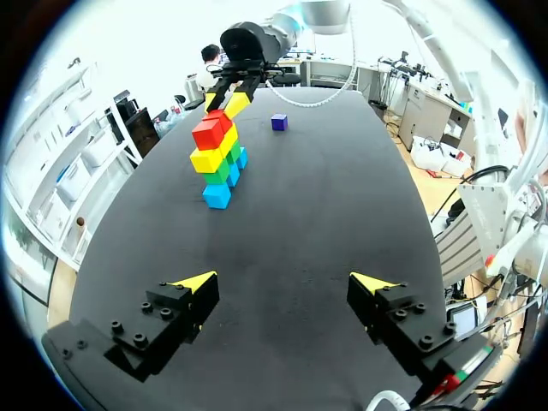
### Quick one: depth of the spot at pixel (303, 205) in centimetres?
26.1 cm

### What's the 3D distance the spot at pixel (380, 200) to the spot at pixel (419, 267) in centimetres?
12.2 cm

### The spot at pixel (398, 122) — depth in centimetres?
200.0 cm

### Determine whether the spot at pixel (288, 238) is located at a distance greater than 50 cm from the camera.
no

